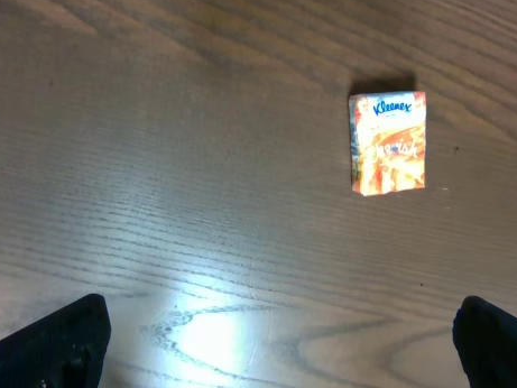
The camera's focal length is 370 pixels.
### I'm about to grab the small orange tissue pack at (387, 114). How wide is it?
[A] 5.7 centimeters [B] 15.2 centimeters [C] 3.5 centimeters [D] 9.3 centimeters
A

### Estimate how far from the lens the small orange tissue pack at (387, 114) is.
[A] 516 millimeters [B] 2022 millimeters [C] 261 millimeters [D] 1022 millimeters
C

